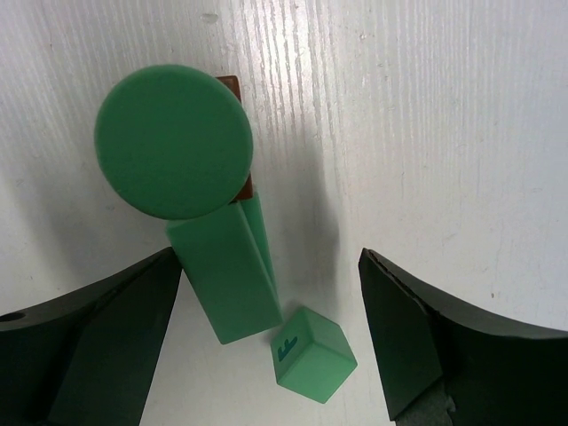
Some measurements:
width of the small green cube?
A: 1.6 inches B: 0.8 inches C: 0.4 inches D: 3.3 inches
A
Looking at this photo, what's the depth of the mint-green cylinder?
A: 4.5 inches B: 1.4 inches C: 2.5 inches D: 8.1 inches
C
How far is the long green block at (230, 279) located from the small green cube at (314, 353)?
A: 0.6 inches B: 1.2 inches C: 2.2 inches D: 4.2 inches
C
